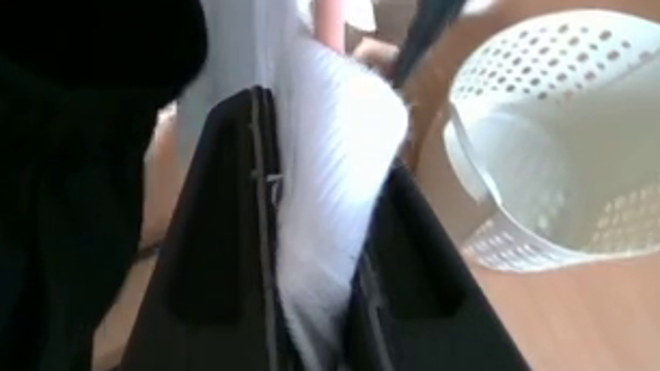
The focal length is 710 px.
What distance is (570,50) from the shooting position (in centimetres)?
121.7

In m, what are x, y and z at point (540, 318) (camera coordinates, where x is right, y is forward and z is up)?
(0.363, 1.312, -0.232)

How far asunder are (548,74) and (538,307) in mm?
413

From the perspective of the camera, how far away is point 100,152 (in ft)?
0.86

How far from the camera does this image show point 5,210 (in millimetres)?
229

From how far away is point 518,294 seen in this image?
1321 millimetres

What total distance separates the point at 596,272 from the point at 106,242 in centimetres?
122.3

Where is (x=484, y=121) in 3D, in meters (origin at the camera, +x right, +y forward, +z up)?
(0.283, 1.362, 0.122)

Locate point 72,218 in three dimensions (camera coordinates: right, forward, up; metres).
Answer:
(-0.099, 0.259, -0.013)

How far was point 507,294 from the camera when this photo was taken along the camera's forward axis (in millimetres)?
1319

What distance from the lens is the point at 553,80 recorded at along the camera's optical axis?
4.239 ft

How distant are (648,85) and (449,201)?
37.3 cm

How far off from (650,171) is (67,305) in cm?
113.2

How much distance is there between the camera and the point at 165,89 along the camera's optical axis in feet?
0.94

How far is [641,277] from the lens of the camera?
1.37 metres

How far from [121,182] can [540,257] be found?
3.050ft

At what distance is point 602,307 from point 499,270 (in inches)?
7.64

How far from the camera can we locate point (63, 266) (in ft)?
0.83
